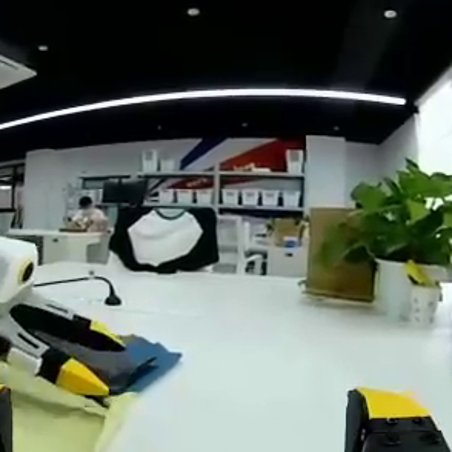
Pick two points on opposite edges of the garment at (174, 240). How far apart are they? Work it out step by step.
True span: about 45.3 cm
Edge pixels: (111, 240), (216, 240)
Span in the image = 216 - 111 = 105 px
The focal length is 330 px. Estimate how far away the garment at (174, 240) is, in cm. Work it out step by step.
Distance from the camera = focal length * true span / span in the image = 330 * 45.3 / 105 = 142.4 cm
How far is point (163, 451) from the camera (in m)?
0.236
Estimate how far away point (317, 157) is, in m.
4.891
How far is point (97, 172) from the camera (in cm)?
570.8
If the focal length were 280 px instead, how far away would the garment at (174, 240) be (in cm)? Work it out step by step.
Distance from the camera = focal length * true span / span in the image = 280 * 45.3 / 105 = 120.8 cm
